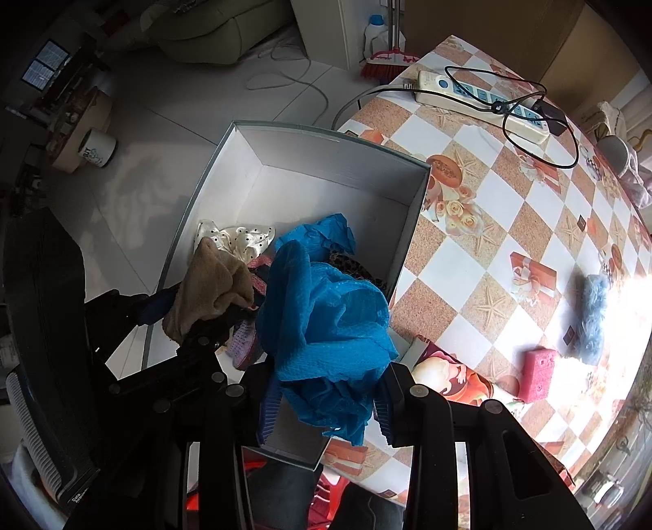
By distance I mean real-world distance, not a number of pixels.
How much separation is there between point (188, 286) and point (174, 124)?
4.865ft

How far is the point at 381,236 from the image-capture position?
0.282m

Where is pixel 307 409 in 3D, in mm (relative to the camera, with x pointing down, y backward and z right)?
(57, -99, -9)

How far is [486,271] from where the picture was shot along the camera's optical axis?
0.265 m

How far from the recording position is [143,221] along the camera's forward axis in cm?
101.4

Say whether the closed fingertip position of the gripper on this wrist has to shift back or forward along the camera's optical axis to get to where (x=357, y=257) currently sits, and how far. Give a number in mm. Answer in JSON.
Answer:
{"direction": "forward", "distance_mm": 154}

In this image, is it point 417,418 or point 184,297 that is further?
point 184,297

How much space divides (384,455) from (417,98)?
493 millimetres

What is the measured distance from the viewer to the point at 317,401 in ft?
0.304

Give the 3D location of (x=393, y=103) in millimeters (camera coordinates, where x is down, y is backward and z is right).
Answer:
(-256, -294, 95)

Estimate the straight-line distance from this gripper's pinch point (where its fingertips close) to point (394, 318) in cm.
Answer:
16.6

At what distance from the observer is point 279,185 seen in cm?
30.3

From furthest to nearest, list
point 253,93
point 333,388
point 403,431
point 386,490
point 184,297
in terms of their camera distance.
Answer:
point 253,93
point 386,490
point 184,297
point 333,388
point 403,431

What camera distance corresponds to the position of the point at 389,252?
0.918 ft

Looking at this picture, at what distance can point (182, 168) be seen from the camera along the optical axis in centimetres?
99.6

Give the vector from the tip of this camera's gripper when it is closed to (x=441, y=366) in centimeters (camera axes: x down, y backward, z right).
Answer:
(4.5, -7.7, 10.4)

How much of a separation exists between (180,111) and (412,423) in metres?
1.673

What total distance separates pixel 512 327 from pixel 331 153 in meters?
0.299

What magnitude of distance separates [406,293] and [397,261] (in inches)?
3.00

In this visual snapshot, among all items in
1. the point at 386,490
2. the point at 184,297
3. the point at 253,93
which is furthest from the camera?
the point at 253,93

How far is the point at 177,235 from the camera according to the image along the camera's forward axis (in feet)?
0.694

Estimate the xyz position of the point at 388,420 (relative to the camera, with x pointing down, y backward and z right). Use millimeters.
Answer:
(47, -72, 20)

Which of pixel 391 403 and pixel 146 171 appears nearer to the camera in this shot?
pixel 391 403

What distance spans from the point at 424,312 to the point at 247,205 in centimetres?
25.7

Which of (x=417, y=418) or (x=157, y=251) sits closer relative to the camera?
(x=417, y=418)

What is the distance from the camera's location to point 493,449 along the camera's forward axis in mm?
46

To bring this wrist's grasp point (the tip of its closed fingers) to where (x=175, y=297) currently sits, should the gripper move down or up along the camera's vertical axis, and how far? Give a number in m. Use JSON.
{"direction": "up", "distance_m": 0.022}
